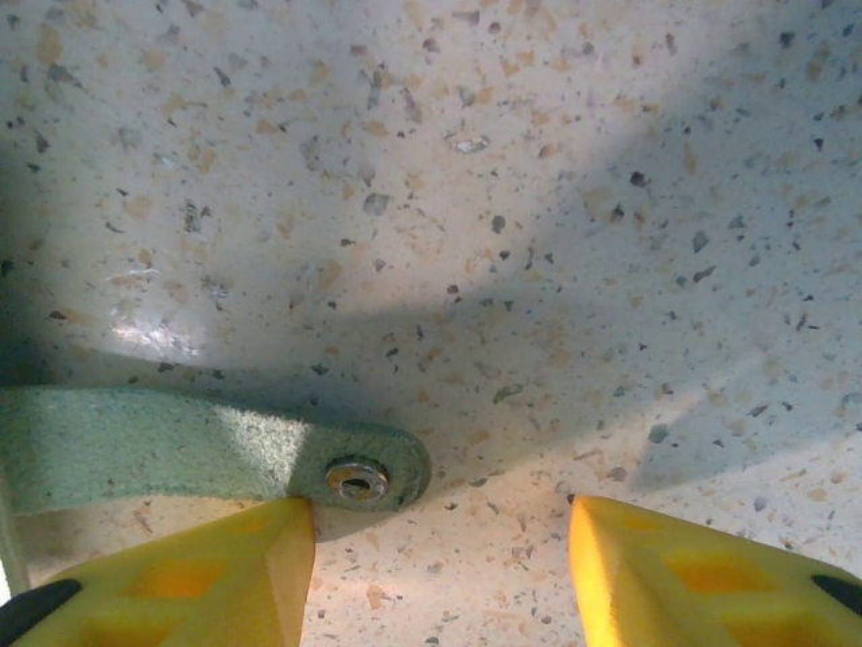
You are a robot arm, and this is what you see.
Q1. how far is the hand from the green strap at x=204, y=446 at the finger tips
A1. About 4.2 cm

